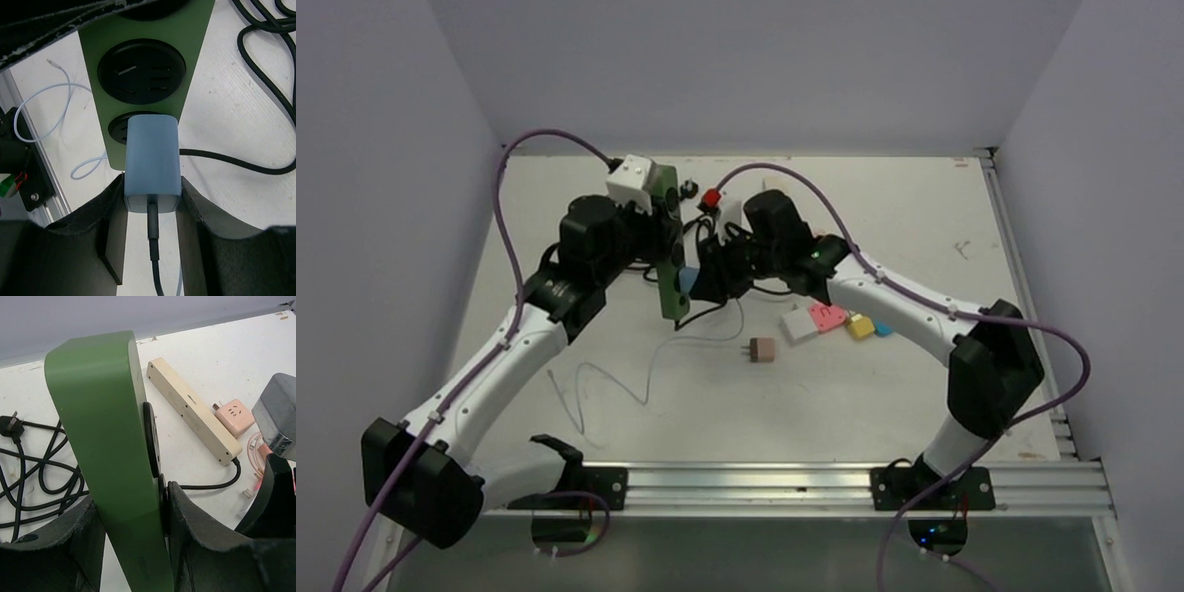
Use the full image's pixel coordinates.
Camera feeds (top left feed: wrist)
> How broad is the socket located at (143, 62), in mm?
Approx. 37 mm
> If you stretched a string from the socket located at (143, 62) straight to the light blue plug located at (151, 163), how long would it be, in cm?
Approx. 4.9 cm
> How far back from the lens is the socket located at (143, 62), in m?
Approx. 0.095 m
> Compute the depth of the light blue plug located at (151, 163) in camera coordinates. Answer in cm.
Approx. 12.1 cm
